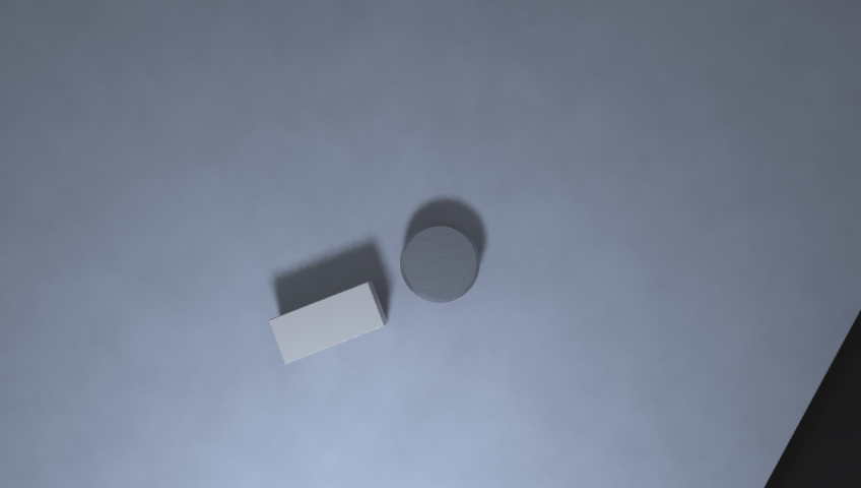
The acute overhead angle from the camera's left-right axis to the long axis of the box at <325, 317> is 21°.
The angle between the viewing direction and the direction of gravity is 3°.
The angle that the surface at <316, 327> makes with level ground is 0°.
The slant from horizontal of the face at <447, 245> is 0°.
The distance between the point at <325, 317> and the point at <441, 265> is 5 in.
